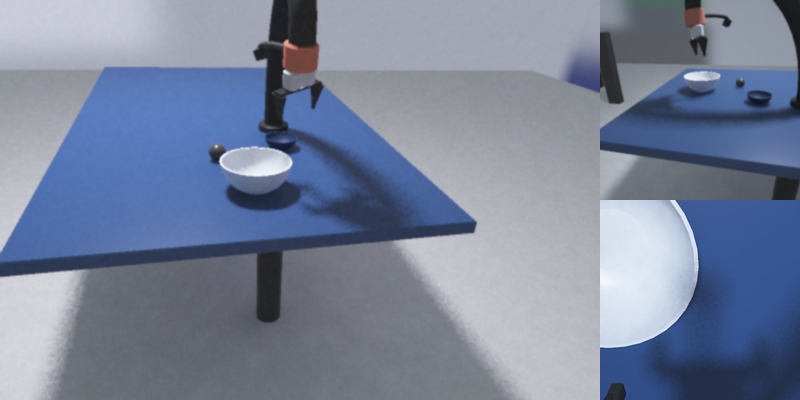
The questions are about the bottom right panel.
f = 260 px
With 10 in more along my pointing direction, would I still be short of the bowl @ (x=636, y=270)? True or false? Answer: false
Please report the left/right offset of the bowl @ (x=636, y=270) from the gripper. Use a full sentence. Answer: The side-to-side move that centers the gripper on the bowl @ (x=636, y=270) is 8.2 cm left.
